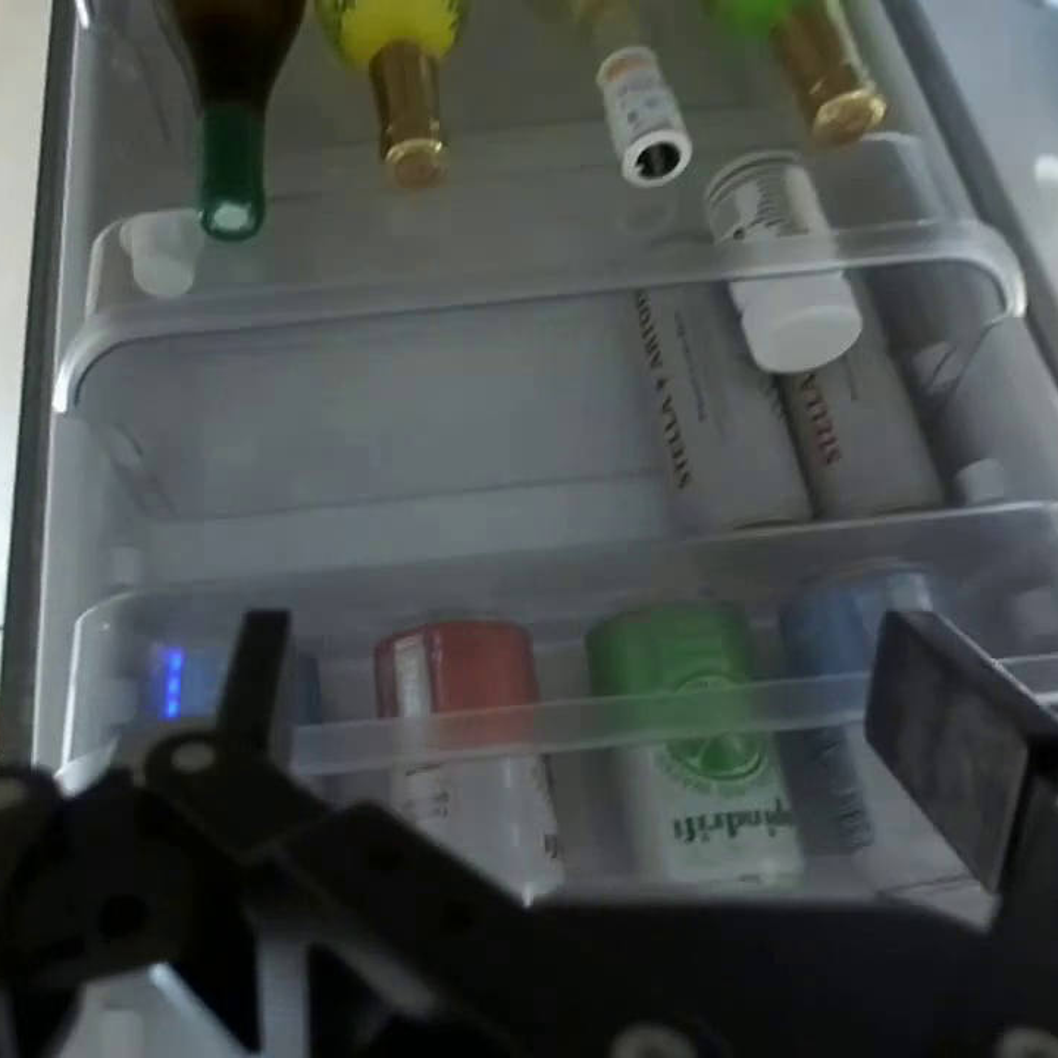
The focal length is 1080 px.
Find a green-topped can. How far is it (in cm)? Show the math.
Position in the image: (678, 654)
Opposite edges: (616, 770), (769, 733)
Apparent size = sqrt((769 - 616)^2 + (770 - 733)^2) = 157 px
Actual size: about 5.9 cm
Distance from the camera = focal length * actual size / apparent size = 1080 * 5.9 / 157 = 40.6 cm
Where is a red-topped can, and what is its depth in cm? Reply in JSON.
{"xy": [465, 678], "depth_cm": 41.5}
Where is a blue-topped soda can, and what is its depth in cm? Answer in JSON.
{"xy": [841, 631], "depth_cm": 43.3}
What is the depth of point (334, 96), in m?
0.528
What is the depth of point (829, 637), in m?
0.435
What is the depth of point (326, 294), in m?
0.466
